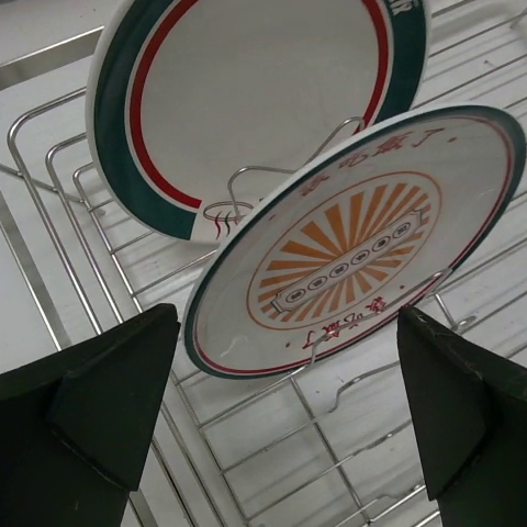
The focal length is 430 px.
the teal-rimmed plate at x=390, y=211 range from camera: 8 in
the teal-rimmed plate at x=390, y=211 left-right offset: Right by 2 in
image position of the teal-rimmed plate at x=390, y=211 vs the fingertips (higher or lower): Higher
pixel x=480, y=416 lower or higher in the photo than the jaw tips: Lower
